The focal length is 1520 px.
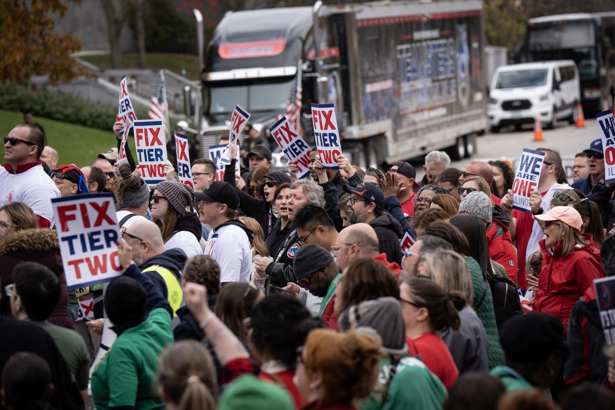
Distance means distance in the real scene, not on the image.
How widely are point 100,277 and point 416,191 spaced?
1124 cm

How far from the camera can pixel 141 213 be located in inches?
536

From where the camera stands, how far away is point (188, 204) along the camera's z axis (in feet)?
42.4

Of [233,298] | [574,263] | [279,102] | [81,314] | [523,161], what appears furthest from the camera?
[279,102]

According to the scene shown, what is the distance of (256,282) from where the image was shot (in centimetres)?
1314

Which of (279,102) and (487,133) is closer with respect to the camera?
(279,102)

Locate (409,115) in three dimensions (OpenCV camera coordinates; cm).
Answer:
(276, -244, 4119)

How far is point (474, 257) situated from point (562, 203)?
1915mm

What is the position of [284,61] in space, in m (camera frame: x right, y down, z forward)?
(-0.51, -3.19, 33.69)

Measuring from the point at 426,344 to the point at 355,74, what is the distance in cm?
2874

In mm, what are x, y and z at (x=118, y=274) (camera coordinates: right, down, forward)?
(-1164, 430, 9320)

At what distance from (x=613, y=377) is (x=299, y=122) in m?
25.8

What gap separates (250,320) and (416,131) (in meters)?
35.0

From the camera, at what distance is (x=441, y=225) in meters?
10.8

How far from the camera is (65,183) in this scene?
1533 centimetres

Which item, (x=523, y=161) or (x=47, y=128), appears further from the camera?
(x=47, y=128)

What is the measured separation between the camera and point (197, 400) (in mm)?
6000

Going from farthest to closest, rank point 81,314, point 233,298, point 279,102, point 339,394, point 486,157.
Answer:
point 486,157 > point 279,102 > point 81,314 > point 233,298 > point 339,394

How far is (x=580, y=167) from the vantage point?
19.2 metres

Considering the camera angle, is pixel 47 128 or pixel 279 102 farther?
pixel 47 128

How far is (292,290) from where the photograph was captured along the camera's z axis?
11.3 metres

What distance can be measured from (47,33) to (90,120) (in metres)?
12.6

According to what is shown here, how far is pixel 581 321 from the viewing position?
9141mm
